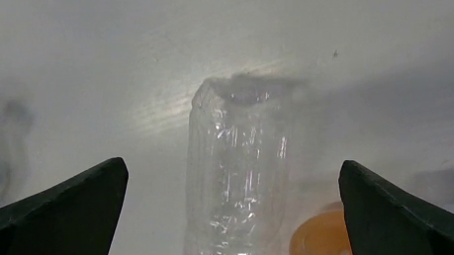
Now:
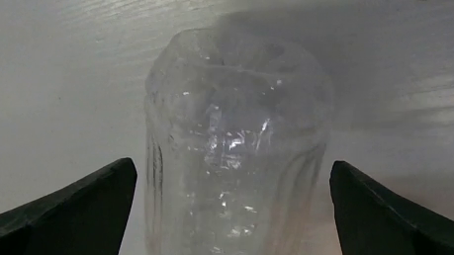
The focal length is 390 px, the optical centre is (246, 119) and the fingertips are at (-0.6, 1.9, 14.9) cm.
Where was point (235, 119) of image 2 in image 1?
[247, 125]
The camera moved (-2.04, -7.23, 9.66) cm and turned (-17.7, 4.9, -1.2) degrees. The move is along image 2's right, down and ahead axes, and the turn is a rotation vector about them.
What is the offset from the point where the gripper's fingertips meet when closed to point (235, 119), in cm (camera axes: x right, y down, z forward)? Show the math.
Same point in image 1: (247, 125)
Lens distortion: small
Corrected for the turn = (247, 125) rotated by (17.7, -4.9, 1.2) degrees = (214, 1)
Disparity in y = 1 - 119 = -118 px
Pixels from centre = 1 - 119 = -118 px
Depth = (focal length * move down - pixels from centre * move ahead) / disparity = (390 * (-7.23) - (-118) * 9.66) / (-118) = (-2819.7 - (-1139.88)) / (-118) = -1679.82 / (-118) = 14.2 cm
Right of the camera = (x - centre x) * depth / focal length = (235 - 246) * 14.2 / 390 = -0.4 cm
Down from the camera = (y - centre y) * depth / focal length = (119 - 119) * 14.2 / 390 = 0.0 cm
From the fingertips = (right, down, depth) - fingertips = (-0.4, 0.0, 14.2) - (-0.6, 1.9, 14.9) = (0.2, -1.9, -0.7) cm
Would closing now pinch that exact spot? maybe
